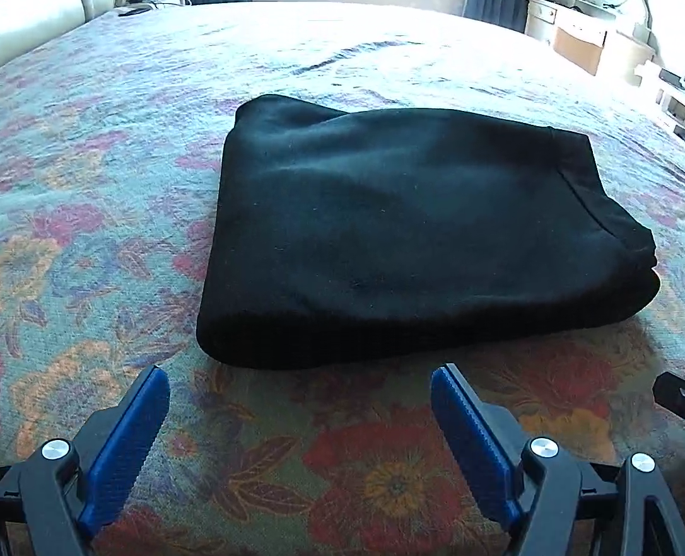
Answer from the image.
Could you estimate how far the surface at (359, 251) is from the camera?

Looks like 18.4 centimetres.

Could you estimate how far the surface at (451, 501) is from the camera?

Looks like 13.9 centimetres.

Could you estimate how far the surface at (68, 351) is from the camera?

Looks like 16.2 centimetres.

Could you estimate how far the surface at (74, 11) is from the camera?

Looks like 95.2 centimetres.

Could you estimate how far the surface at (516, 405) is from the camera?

Looks like 17.4 centimetres.

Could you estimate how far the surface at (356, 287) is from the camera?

Looks like 16.8 centimetres.

